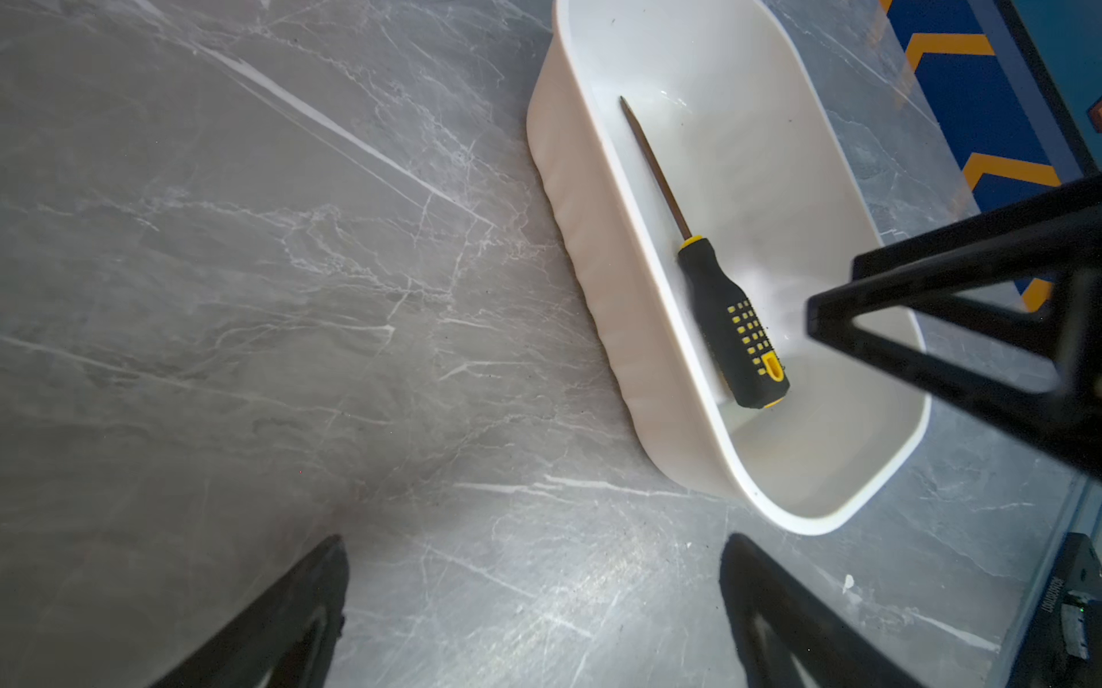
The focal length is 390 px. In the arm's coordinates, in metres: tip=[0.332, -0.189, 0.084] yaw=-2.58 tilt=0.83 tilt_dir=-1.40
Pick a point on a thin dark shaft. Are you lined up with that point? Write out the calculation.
Thin dark shaft: at (633, 122)
Going straight down, the gripper lands at: (469, 520)
Offset right in the image ≈ 0.093 m
Offset up in the image ≈ 0.216 m
Image right, in the arm's axes = (cos(yaw), sin(yaw)) = (cos(-2.58), sin(-2.58)) = (-0.846, -0.533)
Image up, in the arm's axes = (-sin(yaw), cos(yaw)) = (0.533, -0.846)
Move = offset right × image right + offset up × image up = 0.093 × (-0.846, -0.533) + 0.216 × (0.533, -0.846) = (0.036, -0.232) m
Goal = tip + move = (0.332, -0.189) + (0.036, -0.232) = (0.368, -0.421) m
Length of the move = √(0.036² + (-0.232)²) = 0.235 m
Lined up (within 0.02 m)? 0.235 ≥ 0.02, so no
